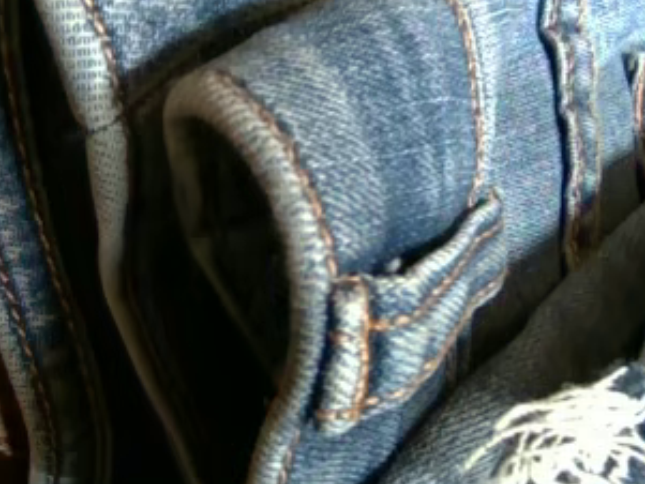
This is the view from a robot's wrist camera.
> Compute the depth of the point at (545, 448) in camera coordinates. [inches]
Somewhere near 3.3 in.
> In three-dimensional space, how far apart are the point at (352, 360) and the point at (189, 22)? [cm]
It comes to 4.5 cm.
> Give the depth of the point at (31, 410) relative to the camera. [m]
Looks like 0.083 m.
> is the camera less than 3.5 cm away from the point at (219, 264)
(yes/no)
No.
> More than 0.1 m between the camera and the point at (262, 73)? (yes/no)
No.
